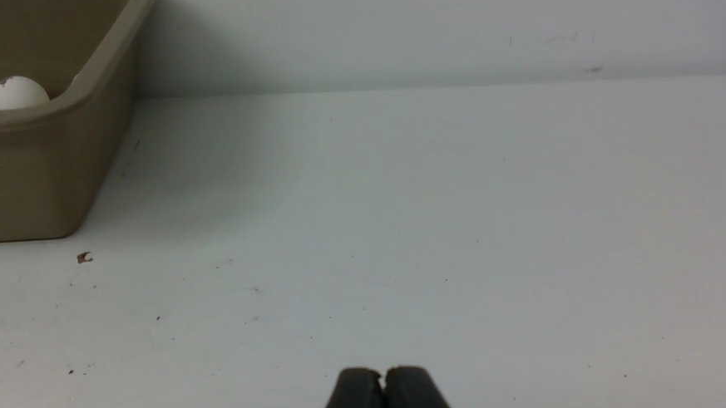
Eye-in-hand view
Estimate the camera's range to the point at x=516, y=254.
0.400 m
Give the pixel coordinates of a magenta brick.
No magenta brick visible
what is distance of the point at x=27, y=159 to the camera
0.383 m
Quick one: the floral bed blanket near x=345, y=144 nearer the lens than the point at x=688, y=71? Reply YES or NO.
No floral bed blanket in this image
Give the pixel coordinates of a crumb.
x=83, y=257
